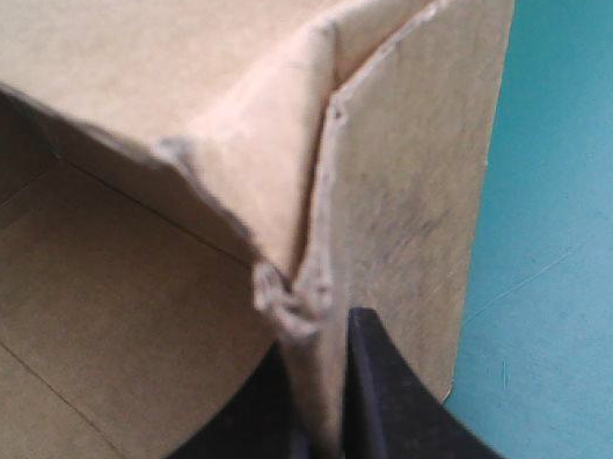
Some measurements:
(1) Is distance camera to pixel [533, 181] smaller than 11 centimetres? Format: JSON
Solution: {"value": false}
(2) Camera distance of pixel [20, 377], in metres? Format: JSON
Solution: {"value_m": 0.230}
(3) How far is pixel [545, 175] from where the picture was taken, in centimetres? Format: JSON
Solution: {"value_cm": 28.1}
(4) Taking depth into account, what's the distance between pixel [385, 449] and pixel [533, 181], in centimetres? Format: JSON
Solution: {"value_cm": 23.9}
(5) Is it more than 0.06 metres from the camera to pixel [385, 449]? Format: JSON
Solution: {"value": true}
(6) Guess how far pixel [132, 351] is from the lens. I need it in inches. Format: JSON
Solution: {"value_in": 8.9}
